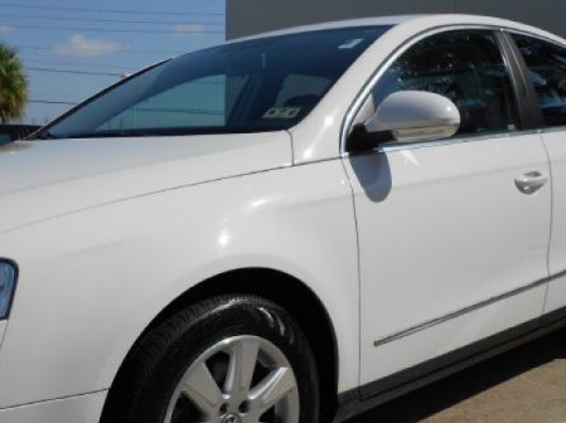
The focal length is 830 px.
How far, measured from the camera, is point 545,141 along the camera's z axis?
11.4ft

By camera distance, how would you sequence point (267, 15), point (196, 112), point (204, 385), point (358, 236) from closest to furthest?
point (204, 385) < point (358, 236) < point (196, 112) < point (267, 15)

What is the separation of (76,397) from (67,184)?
559 millimetres

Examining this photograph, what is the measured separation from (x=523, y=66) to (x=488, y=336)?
120cm

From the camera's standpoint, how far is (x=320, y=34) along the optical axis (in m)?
3.30

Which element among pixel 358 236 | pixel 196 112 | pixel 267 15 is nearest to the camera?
pixel 358 236

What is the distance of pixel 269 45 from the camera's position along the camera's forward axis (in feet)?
11.0

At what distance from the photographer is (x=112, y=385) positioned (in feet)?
6.51

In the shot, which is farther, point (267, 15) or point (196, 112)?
point (267, 15)

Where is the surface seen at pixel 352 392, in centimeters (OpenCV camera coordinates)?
(22, 56, 259)

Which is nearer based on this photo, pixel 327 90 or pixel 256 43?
pixel 327 90

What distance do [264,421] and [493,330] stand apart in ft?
3.81

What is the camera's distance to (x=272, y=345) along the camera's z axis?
2309 mm

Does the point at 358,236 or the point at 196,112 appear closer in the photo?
the point at 358,236

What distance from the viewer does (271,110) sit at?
2.78 meters

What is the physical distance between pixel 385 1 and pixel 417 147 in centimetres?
1132

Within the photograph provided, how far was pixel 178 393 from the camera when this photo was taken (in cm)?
208

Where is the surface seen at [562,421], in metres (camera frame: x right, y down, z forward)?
(1.12, 0.84, 3.37)

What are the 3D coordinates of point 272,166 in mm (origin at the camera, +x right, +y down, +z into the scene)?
(-30, -127, 2417)

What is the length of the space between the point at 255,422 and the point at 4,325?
0.81m

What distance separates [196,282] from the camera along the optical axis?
6.89 ft

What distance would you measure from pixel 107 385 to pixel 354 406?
963 millimetres

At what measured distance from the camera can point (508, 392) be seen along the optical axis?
3.73 metres
